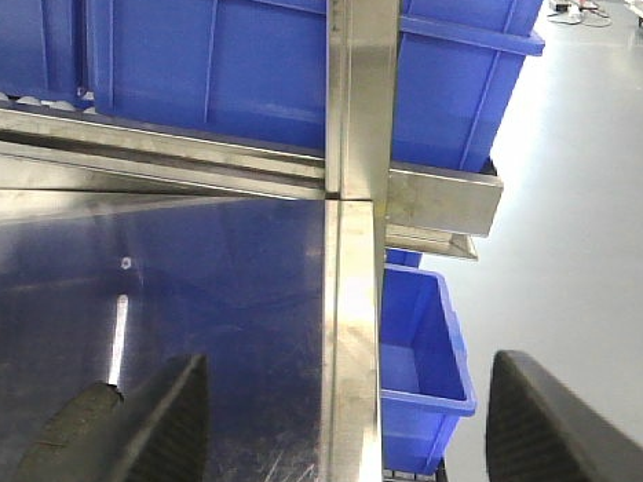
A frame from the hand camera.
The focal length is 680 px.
Which one is closer to the lens, the point at (4, 322) or the point at (563, 141), in this image?
the point at (4, 322)

Measure the point at (320, 18) to the point at (388, 302), straight line.
77.6 cm

Distance, the point at (4, 322) to the point at (563, 141)?
269.5 cm

Compute the depth of the point at (388, 302) in camera coordinates.
136.3 cm

